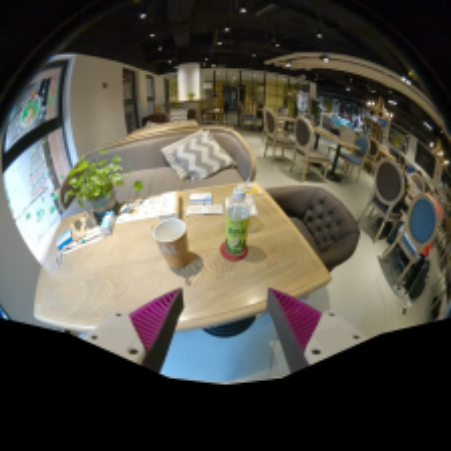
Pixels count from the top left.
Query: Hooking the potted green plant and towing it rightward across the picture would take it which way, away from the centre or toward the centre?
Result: Toward the centre
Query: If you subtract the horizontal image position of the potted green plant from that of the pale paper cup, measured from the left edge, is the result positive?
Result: Yes
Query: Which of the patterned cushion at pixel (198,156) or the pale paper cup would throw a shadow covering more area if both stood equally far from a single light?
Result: The patterned cushion
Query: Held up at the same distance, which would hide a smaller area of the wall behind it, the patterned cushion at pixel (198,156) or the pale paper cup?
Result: The pale paper cup
